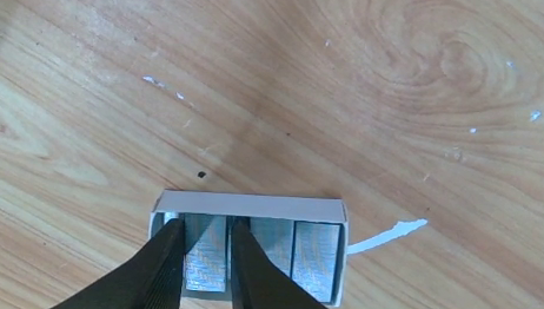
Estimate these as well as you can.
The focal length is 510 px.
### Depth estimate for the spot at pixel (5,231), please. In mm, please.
160 millimeters.

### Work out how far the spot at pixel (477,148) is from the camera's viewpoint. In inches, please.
6 inches.

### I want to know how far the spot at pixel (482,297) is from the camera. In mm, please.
167 millimeters.

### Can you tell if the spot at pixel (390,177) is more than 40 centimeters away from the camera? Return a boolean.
False

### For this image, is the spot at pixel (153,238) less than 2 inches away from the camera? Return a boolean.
False

